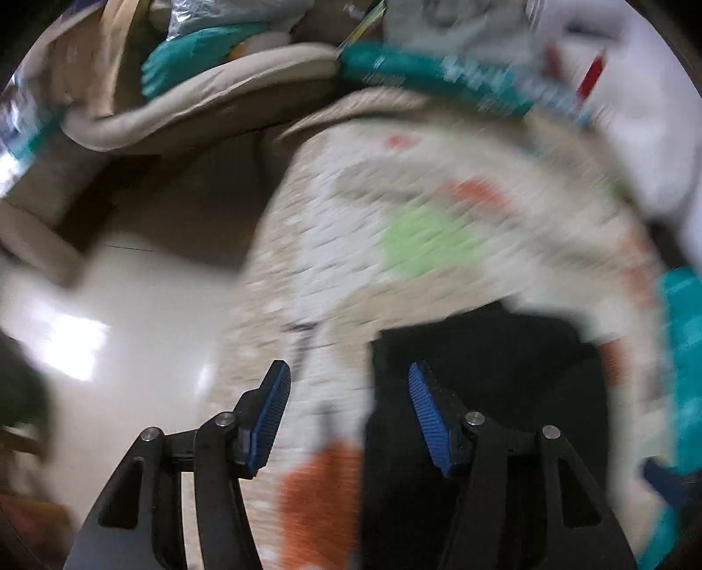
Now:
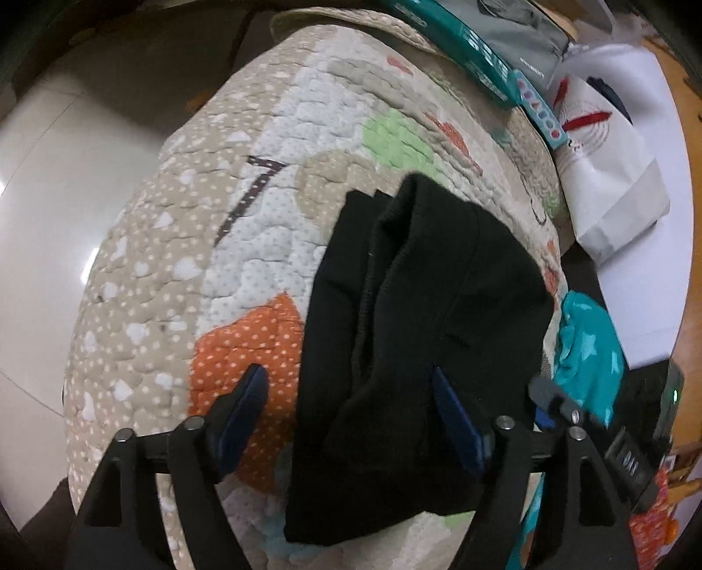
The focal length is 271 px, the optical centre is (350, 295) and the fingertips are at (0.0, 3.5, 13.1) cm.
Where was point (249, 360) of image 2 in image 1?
[320, 490]
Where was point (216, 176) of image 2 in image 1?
[268, 349]
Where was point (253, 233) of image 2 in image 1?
[307, 393]
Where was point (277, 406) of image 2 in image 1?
[345, 514]
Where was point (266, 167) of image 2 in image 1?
[306, 330]
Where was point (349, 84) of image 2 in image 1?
[356, 200]
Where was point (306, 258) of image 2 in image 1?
[352, 403]
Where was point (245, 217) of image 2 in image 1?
[298, 381]
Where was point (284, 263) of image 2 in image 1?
[336, 413]
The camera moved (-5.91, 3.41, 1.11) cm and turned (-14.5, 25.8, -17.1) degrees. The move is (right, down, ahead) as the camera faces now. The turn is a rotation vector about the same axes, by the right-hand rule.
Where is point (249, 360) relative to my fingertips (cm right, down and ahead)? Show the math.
In image 1: (320, 490)
Lens distortion: too large to triangulate
Estimated depth ≈ 11.4 cm
Right of the camera ≈ -4.5 cm
Down from the camera ≈ 3.0 cm
From the fingertips = (right, down, depth) - fingertips = (-4.5, 3.0, 11.4) - (0.0, 3.5, 13.1) = (-4.5, -0.5, -1.7) cm
Would closing now pinch that exact spot? maybe
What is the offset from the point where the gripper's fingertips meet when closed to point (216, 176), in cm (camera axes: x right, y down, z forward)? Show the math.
In image 1: (268, 349)
Lens distortion: too large to triangulate
Estimated depth ≈ 13.0 cm
Right of the camera ≈ -7.6 cm
Down from the camera ≈ -6.8 cm
From the fingertips = (right, down, depth) - fingertips = (-7.6, -6.8, 13.0) - (0.0, 3.5, 13.1) = (-7.6, -10.3, -0.1) cm
Would closing now pinch that exact spot? no
